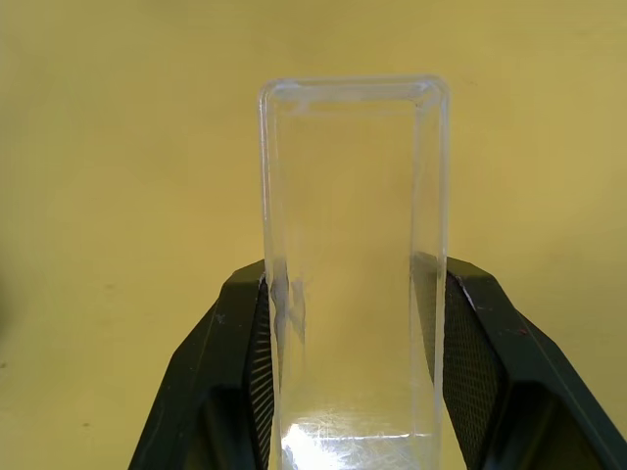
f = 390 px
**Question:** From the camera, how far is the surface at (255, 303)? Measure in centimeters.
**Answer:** The photo places the surface at (255, 303) at a depth of 7.2 cm.

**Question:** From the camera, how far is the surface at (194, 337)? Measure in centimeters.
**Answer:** The photo places the surface at (194, 337) at a depth of 6.7 cm.

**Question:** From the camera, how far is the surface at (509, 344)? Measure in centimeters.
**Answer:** The photo places the surface at (509, 344) at a depth of 6.2 cm.

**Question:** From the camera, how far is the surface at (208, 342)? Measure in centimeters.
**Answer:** The photo places the surface at (208, 342) at a depth of 6.5 cm.

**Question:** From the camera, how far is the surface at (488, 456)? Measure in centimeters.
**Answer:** The photo places the surface at (488, 456) at a depth of 6.5 cm.

